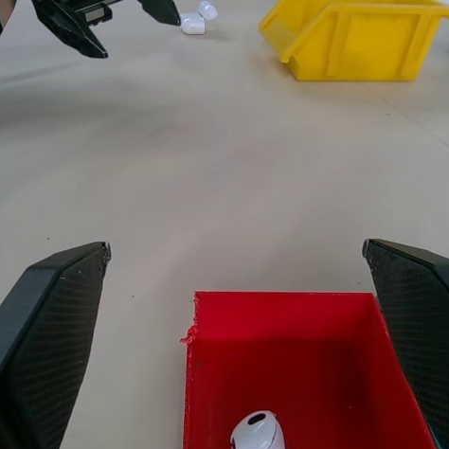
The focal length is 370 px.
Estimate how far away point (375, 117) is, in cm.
35.9
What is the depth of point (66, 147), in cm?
28.6
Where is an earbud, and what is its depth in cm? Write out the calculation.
Location: (254, 437)
Endpoints: (232, 432), (282, 432)
Span in pixels = 282 - 232 = 50 px
Real span ≈ 1.8 cm
Depth = focal length × real span / span in pixels = 370 × 1.8 / 50 = 13.3 cm
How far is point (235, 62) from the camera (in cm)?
44.8
